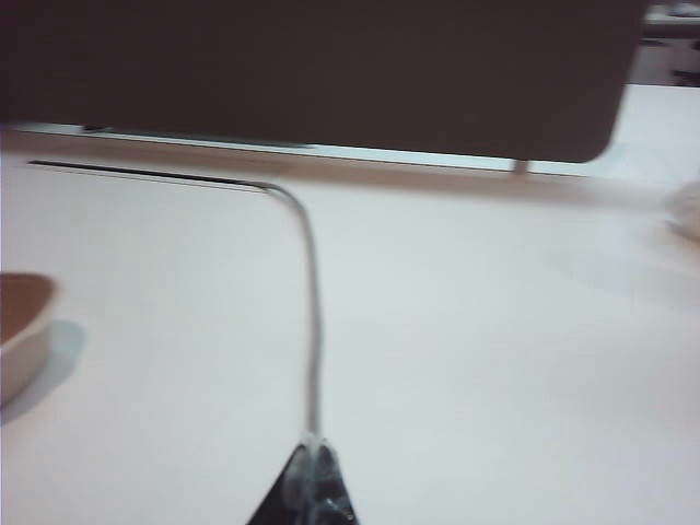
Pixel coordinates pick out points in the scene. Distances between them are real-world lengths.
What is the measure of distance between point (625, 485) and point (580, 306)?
169mm

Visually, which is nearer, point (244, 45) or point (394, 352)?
point (394, 352)

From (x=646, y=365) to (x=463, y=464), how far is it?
0.16 meters

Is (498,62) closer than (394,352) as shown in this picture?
No

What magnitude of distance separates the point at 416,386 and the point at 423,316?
0.08m

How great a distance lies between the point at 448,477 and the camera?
0.875ft

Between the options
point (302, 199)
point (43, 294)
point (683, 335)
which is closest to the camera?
point (43, 294)

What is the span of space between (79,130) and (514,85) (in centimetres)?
71.3

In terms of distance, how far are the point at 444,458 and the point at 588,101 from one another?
502mm

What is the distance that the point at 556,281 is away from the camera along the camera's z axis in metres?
0.44

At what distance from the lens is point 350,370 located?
1.113 feet

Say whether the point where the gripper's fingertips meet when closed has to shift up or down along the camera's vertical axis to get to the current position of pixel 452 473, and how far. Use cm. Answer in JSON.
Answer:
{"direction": "down", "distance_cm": 7.7}

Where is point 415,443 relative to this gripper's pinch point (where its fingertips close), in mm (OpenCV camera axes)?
(43, 68, 191)

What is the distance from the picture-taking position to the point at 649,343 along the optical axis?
36.4cm

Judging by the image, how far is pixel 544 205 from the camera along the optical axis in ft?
1.93

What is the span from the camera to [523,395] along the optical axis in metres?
0.32

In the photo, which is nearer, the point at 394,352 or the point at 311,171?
the point at 394,352

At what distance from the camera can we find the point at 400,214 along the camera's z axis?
56.5cm

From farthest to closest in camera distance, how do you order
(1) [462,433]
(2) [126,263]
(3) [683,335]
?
(2) [126,263], (3) [683,335], (1) [462,433]

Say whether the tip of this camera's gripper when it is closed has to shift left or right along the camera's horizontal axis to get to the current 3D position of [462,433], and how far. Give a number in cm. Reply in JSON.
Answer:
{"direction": "right", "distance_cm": 7.1}

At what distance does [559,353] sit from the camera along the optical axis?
354 mm

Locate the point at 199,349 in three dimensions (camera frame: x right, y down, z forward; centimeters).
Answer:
(-11.3, 6.4, 35.9)

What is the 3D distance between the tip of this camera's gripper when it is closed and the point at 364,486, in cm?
18.5

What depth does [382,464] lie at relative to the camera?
274 millimetres

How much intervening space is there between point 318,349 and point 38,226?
37.3 centimetres

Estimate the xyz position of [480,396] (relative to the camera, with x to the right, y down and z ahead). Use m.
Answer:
(0.080, 0.087, 0.319)

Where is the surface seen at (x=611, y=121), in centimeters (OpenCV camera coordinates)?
(31.1, -16.9, 60.9)
